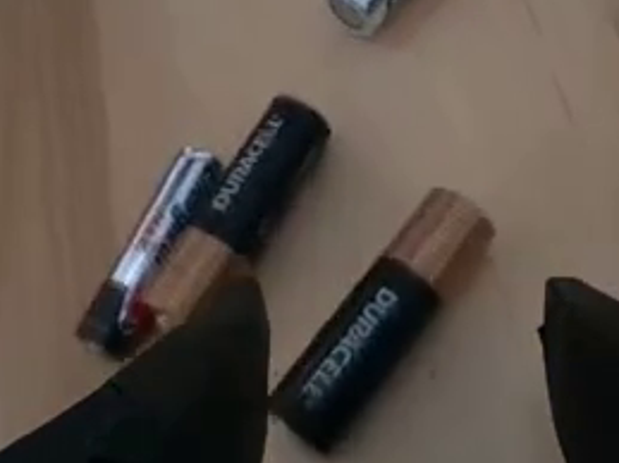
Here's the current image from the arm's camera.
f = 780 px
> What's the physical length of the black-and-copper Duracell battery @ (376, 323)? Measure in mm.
Maybe 48 mm.
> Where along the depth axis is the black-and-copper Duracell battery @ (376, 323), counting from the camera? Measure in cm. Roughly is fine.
About 12 cm.
